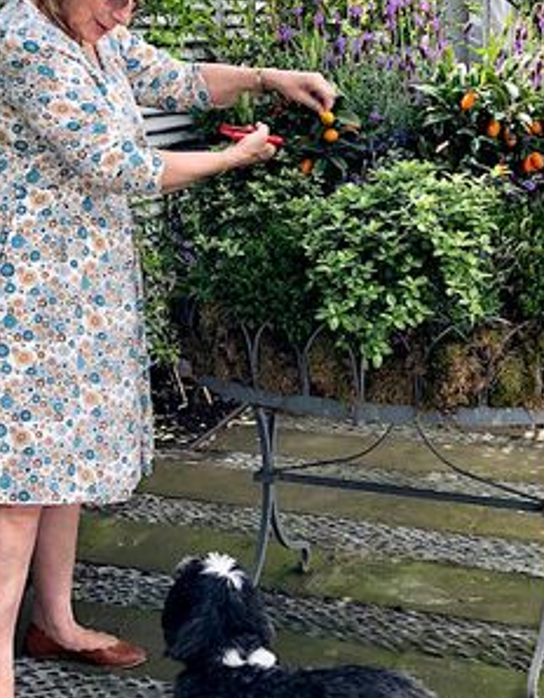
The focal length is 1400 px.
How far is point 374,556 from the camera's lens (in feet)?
12.4

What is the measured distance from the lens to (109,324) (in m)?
2.81

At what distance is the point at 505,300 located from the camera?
9.34 feet

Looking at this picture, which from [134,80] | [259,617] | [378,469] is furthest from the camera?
[378,469]

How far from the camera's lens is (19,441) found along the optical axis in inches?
107

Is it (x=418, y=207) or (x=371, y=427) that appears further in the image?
(x=371, y=427)

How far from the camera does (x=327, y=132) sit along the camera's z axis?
301cm

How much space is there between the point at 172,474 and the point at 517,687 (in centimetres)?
167

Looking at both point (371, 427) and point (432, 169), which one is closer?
point (432, 169)

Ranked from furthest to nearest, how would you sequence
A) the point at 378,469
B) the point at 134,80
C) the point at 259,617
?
the point at 378,469
the point at 134,80
the point at 259,617

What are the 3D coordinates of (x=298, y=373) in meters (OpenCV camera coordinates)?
(0.06, 0.05, 2.93)

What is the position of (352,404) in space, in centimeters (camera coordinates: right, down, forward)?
(16, 11, 288)

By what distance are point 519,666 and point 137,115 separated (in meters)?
1.46

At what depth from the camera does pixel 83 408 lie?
2778 millimetres

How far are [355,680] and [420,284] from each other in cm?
76

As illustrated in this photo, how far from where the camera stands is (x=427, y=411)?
284 centimetres

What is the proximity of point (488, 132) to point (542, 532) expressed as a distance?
1.37m

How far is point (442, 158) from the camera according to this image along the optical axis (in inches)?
120

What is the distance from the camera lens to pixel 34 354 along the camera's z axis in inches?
107

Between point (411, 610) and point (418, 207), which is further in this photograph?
point (411, 610)

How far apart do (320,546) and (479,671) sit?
2.60ft

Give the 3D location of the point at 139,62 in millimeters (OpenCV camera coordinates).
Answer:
(-286, -621, 2975)

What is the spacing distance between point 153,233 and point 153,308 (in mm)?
285
